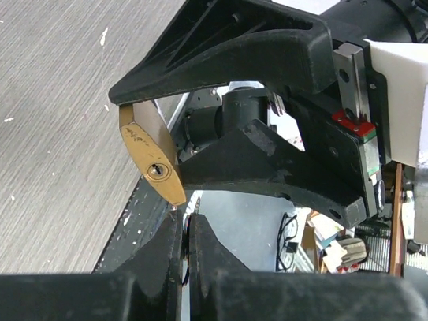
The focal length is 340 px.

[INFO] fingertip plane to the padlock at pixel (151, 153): 4.6cm
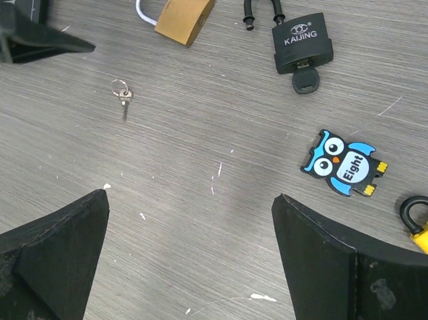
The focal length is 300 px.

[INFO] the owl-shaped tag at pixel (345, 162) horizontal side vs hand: right
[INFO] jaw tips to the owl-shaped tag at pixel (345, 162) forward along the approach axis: 10.4cm
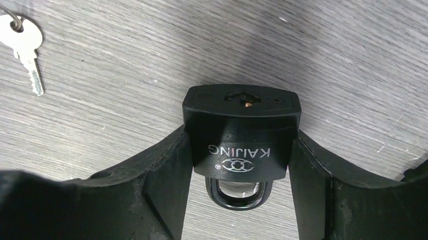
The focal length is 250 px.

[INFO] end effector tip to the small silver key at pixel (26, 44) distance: 12.1cm
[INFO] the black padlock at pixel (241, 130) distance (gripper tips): 3.2cm
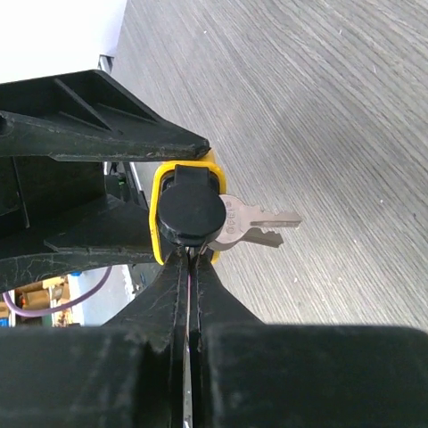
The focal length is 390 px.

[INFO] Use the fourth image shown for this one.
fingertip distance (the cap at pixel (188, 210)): 3.2cm
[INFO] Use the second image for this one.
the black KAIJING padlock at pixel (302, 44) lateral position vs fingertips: right by 11.1cm
